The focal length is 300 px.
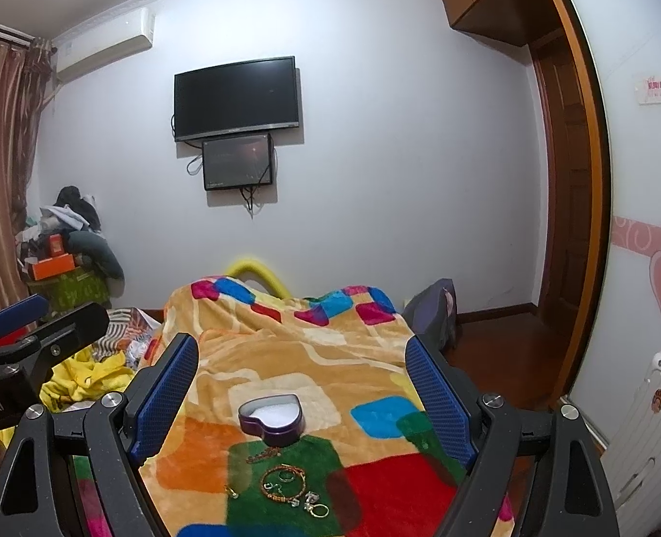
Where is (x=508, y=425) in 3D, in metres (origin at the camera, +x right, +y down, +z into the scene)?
(0.059, 0.050, 0.074)

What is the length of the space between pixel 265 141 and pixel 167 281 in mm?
1060

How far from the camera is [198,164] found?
155.2 cm

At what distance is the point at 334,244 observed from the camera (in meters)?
1.739

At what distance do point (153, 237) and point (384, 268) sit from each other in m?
1.455

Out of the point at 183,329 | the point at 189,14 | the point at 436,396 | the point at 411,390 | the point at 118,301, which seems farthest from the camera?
the point at 118,301

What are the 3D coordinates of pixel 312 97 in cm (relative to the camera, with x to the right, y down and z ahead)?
(-8.5, -96.9, 150.7)

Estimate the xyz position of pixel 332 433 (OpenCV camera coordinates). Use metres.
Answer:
(0.009, 0.241, 0.392)

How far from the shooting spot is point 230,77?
53.95 inches

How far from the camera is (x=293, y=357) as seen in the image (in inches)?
23.30

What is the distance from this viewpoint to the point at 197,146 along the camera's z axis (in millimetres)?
1521

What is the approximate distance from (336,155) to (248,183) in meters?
0.516

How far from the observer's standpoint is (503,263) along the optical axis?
1.875 metres

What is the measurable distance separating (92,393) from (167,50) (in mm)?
1938

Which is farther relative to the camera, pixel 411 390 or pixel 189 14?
pixel 189 14

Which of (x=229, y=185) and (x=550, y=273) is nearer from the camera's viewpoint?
(x=229, y=185)

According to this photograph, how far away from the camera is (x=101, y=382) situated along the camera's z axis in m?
0.546

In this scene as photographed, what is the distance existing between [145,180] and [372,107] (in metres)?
1.443

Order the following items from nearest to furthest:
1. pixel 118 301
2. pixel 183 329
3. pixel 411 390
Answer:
pixel 411 390
pixel 183 329
pixel 118 301

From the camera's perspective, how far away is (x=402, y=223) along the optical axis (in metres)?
1.740

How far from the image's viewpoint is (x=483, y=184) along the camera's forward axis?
67.56 inches

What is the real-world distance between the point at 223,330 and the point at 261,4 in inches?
74.90
